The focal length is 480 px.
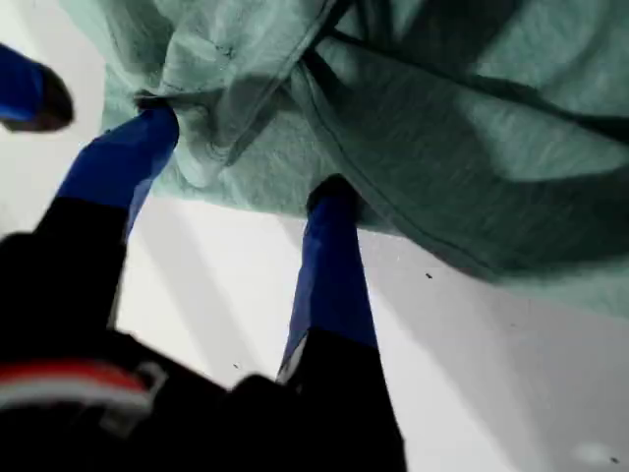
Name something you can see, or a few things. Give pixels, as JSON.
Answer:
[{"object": "cloth", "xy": [472, 128]}]

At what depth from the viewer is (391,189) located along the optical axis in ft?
0.479

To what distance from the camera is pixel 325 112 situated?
147 mm
